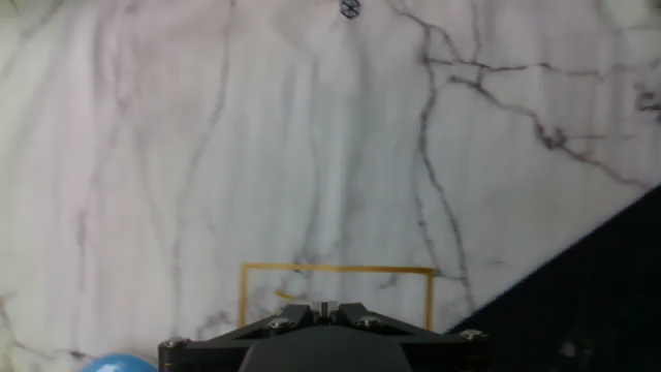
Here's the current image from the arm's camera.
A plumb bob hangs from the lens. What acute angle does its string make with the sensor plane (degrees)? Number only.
84
